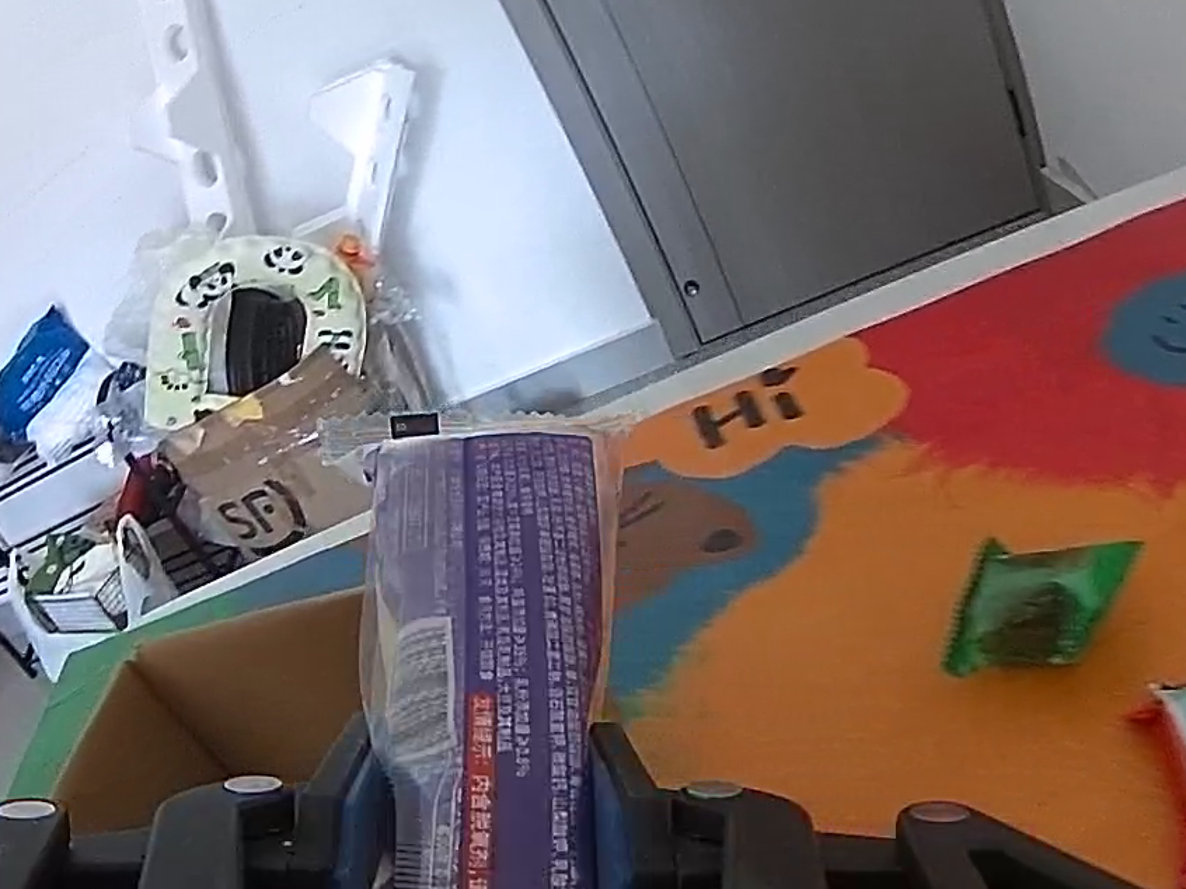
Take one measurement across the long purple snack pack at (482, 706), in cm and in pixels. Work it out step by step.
Physical size ≈ 3.0 cm
Endpoints: (367, 706), (592, 706)
Size in the image = 592 - 367 = 225 px
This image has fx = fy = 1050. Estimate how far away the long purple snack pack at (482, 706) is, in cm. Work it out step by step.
Distance from the camera = focal length × physical size / size in the image = 1050 × 3.0 / 225 = 14.0 cm
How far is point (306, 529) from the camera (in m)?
1.894
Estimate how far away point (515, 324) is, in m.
2.032
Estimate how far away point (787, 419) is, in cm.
47.0
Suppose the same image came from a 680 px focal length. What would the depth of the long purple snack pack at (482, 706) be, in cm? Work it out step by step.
Distance from the camera = focal length × physical size / size in the image = 680 × 3.0 / 225 = 9.1 cm
